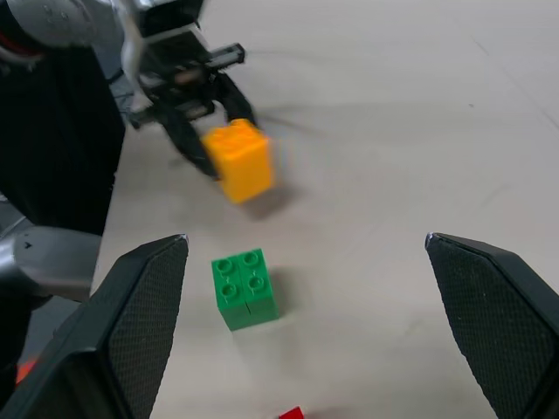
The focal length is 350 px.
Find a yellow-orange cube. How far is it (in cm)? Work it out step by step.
Location: (238, 147)
Edge pixels: (229, 125), (257, 194)
Apparent size = sqrt((257 - 229)**2 + (194 - 125)**2) = 74 px
Physical size ~ 4.9 cm
Distance = focal length * physical size / apparent size = 350 * 4.9 / 74 = 23.2 cm
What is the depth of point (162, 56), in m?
0.234
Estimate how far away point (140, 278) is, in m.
0.070
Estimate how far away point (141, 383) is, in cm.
6.7
